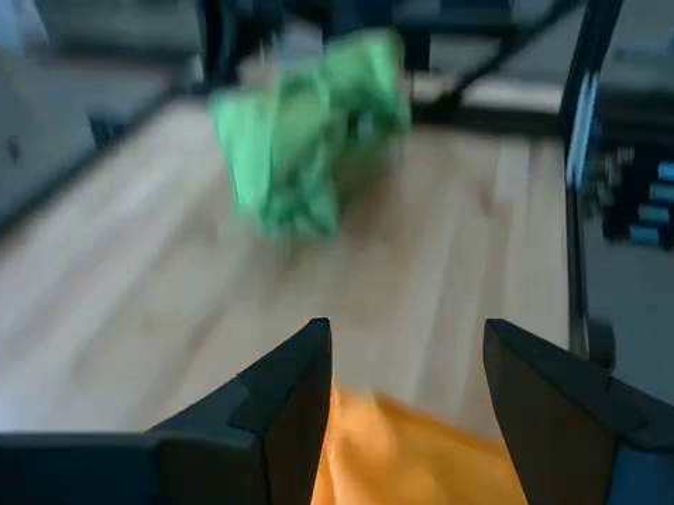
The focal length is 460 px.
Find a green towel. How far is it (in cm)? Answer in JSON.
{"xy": [302, 129], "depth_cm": 50.2}
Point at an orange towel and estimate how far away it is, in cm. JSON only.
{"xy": [399, 460], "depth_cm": 24.3}
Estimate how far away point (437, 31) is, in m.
0.98
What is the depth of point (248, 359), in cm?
46.8
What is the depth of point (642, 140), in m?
0.71
